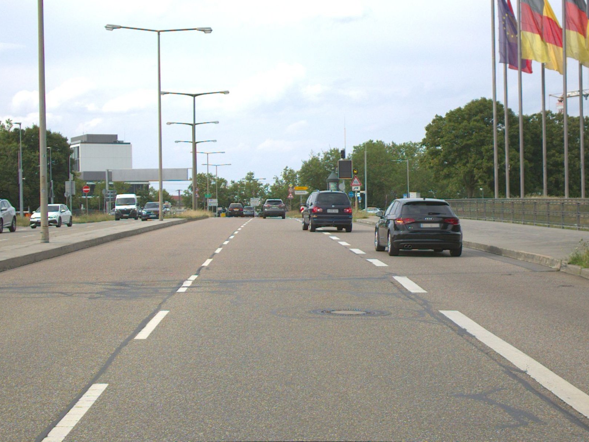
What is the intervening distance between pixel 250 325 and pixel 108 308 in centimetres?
257

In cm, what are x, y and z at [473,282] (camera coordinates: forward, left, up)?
(2093, -297, -101)

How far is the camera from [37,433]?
26.0 ft

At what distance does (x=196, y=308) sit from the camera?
16134 mm

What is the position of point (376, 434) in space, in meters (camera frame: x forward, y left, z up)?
(7.99, -0.52, -1.34)

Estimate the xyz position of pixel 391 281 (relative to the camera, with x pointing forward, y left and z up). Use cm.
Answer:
(2116, -163, -100)

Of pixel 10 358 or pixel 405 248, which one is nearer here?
pixel 10 358

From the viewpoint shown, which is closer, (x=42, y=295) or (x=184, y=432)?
(x=184, y=432)

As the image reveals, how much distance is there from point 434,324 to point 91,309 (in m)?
4.38

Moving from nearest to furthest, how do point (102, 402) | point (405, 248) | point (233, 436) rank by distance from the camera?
point (233, 436) < point (102, 402) < point (405, 248)

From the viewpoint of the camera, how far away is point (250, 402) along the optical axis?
9.12 metres

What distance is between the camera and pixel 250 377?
10.4 meters

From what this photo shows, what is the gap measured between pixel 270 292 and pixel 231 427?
10459 mm

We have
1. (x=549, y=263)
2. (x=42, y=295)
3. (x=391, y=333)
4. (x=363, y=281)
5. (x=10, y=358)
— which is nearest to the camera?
(x=10, y=358)

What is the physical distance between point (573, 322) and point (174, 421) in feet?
25.5

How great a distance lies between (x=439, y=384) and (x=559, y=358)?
208cm

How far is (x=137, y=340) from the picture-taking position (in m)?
12.8

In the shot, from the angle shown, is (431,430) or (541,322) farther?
(541,322)

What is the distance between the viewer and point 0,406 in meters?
8.97

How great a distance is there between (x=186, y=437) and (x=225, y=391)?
5.82 feet

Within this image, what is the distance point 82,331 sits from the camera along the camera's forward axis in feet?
44.1

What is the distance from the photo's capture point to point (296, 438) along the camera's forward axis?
7.88 m

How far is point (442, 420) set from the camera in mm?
8372
